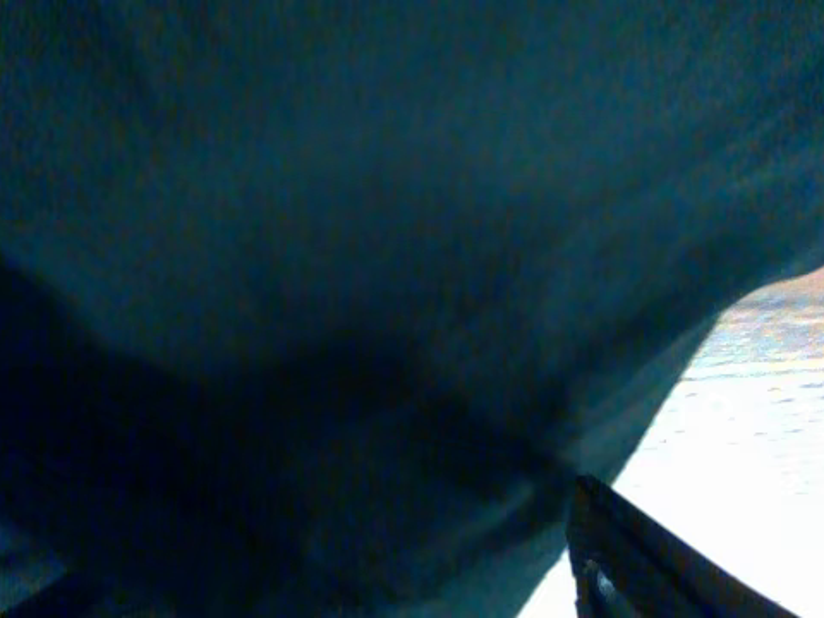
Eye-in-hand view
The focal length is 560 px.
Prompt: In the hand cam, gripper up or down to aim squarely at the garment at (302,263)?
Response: up

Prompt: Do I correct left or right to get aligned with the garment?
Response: left

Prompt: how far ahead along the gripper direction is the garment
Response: approximately 0.03 metres

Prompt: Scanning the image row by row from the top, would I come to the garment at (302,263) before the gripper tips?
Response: yes

